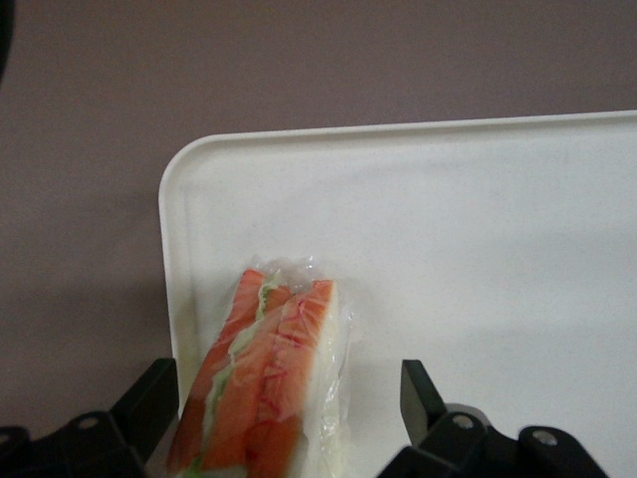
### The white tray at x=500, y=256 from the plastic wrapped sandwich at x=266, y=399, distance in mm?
160 millimeters.

